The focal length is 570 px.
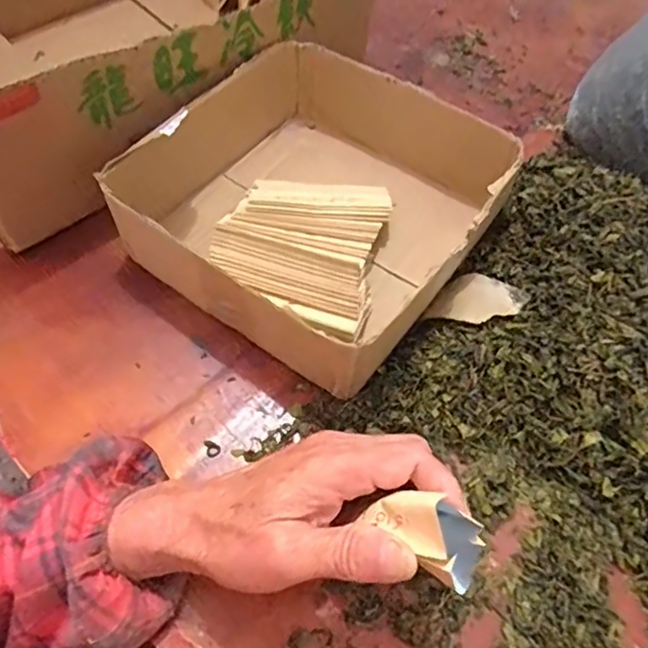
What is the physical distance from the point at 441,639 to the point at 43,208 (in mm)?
397

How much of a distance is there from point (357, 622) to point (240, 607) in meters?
0.068

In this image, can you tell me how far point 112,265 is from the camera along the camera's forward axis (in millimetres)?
438

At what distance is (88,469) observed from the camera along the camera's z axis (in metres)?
0.297

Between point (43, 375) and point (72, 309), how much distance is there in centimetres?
5.6

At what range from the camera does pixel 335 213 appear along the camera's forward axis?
43.4 centimetres

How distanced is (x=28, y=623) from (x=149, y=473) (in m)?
0.097

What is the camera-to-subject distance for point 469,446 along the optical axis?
381 millimetres

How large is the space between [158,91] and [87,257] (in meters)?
0.137

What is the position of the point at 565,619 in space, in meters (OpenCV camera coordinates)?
(0.138, 0.169, 0.327)

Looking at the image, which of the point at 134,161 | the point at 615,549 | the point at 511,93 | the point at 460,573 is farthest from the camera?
the point at 511,93

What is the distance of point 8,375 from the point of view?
39.6 centimetres

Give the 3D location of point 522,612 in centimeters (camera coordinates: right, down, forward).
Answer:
(11.6, 16.8, 33.2)

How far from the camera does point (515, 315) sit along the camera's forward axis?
1.265ft

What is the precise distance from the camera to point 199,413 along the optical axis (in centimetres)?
38.5

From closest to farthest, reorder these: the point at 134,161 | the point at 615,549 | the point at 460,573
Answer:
the point at 460,573 → the point at 615,549 → the point at 134,161

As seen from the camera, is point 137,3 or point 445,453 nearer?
point 445,453

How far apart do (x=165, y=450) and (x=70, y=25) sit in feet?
1.478

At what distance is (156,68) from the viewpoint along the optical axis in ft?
1.302

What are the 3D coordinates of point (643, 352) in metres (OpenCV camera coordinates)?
(0.196, 0.018, 0.349)

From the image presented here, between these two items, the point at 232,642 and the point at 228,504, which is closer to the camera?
the point at 228,504

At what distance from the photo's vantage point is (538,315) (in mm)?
385

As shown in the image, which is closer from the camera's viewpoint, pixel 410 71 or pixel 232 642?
pixel 232 642
